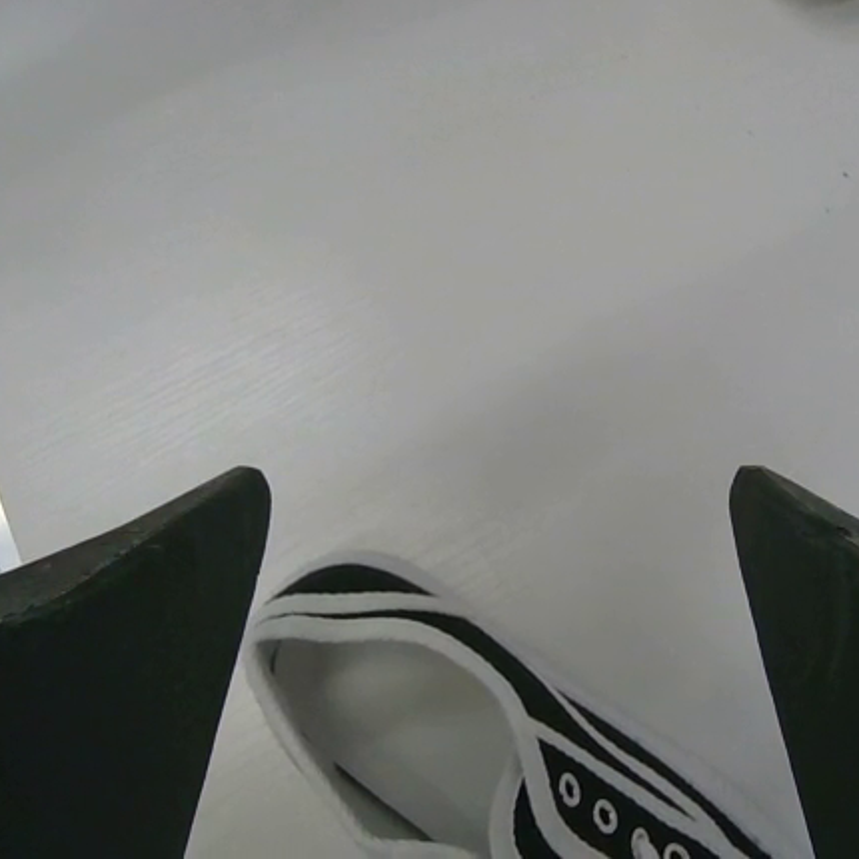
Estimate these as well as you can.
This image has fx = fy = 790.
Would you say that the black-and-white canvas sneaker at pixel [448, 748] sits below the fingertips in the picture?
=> Yes.
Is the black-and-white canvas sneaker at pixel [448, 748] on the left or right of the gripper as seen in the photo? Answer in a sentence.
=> To reach the black-and-white canvas sneaker at pixel [448, 748], the hand has to go left.
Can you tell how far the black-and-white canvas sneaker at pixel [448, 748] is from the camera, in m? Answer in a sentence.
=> The black-and-white canvas sneaker at pixel [448, 748] lies at roughly 0.295 m from the camera.
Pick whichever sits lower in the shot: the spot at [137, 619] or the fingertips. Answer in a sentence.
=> The spot at [137, 619] is lower in the shot.
